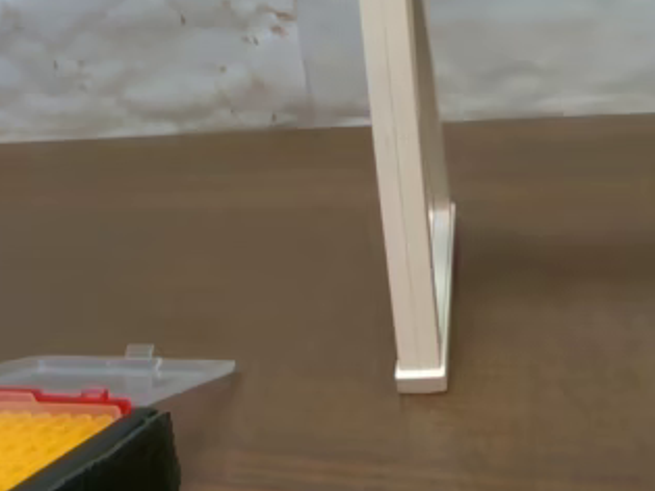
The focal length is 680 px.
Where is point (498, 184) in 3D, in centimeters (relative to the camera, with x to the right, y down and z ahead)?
(13.2, -4.7, 51.4)

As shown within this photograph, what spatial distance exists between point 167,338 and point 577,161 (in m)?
0.330

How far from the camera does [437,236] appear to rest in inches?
17.09

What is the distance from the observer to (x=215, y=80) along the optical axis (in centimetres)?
67.1

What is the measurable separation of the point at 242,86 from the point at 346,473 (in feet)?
1.450

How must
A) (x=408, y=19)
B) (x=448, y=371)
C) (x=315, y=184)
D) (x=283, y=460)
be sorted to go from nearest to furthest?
(x=408, y=19) < (x=283, y=460) < (x=448, y=371) < (x=315, y=184)

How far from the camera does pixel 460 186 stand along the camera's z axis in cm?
52.1

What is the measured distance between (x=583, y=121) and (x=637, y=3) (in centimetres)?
10.9

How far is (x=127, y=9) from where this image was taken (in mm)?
657

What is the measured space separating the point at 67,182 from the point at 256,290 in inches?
11.42

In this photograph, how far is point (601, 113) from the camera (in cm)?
58.5

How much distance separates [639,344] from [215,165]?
0.411m

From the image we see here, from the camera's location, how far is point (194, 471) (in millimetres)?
339

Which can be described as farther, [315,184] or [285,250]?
[315,184]

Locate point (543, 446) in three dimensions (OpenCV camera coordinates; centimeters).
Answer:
(9.9, 9.2, 30.5)

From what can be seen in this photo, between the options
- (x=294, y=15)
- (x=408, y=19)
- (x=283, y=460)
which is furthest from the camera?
(x=294, y=15)

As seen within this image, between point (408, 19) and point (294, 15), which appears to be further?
point (294, 15)

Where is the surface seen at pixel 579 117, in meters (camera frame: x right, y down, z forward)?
(0.227, -0.115, 0.584)

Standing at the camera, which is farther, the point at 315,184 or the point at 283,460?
the point at 315,184

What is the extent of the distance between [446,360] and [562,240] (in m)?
0.137

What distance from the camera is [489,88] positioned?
0.603m

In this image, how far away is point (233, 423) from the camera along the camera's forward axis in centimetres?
36.0

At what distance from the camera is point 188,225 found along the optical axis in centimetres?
54.4
